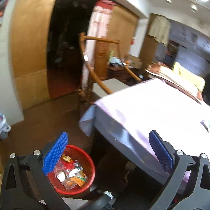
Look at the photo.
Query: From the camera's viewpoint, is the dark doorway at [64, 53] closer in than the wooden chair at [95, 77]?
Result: No
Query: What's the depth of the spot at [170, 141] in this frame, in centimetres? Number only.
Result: 23
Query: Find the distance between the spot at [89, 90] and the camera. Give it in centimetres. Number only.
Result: 82
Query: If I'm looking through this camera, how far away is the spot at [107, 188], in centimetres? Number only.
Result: 63
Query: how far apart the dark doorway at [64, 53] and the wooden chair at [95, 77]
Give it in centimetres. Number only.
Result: 292
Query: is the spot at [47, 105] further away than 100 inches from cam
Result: No
